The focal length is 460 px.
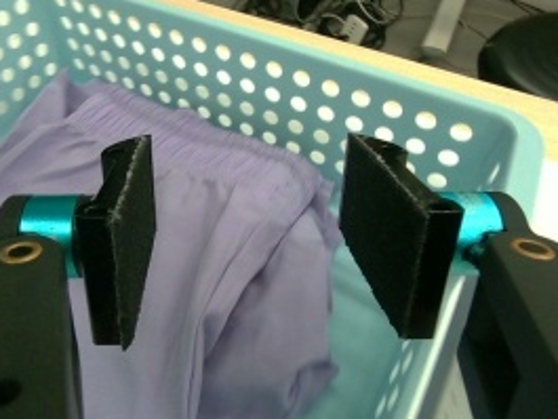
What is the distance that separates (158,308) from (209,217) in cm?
4.6

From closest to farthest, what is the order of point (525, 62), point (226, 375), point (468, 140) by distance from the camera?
point (226, 375) < point (468, 140) < point (525, 62)

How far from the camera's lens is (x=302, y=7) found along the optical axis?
150.4 cm

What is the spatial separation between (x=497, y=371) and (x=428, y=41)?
1420 mm

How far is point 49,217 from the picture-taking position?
0.253 ft

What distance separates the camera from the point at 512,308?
70 millimetres

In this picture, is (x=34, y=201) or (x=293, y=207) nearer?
(x=34, y=201)

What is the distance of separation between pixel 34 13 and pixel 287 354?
251 millimetres

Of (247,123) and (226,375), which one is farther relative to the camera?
(247,123)

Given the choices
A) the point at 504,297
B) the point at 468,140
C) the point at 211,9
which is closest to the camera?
the point at 504,297

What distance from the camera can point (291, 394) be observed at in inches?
7.26

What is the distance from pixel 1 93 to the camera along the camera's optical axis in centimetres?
26.5

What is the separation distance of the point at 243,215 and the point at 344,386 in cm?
8.6

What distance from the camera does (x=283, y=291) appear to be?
19.2 cm

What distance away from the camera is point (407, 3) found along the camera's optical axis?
1.59 metres

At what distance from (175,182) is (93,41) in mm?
124

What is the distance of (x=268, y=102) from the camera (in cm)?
24.2

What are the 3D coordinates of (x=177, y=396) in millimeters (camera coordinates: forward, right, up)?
(174, -39, -72)

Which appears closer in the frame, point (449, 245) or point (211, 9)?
point (449, 245)

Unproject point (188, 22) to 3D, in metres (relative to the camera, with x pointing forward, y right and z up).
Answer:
(0.228, -0.047, 0.096)

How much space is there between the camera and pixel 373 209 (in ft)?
0.33

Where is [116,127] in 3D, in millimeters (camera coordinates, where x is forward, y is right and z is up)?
(247, -92, 46)

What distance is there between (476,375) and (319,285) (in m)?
0.12
